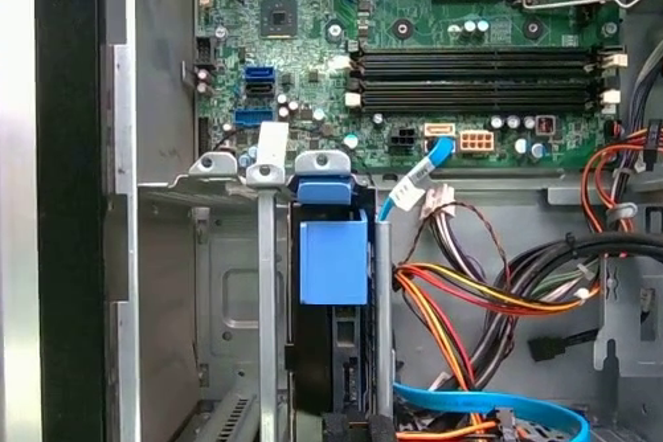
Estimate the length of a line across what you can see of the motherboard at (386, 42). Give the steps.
Actual size ≈ 24.1 cm
Edge pixels: (197, 42), (617, 42)
Size in the image = 617 − 197 = 420 px
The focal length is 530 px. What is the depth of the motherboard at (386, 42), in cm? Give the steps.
Depth = focal length × actual size ÷ size in the image = 530 × 24.1 ÷ 420 = 30.4 cm
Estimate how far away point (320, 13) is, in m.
0.302
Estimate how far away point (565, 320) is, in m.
0.315
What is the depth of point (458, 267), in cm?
28.1
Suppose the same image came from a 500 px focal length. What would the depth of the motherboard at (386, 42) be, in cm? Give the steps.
Depth = focal length × actual size ÷ size in the image = 500 × 24.1 ÷ 420 = 28.7 cm
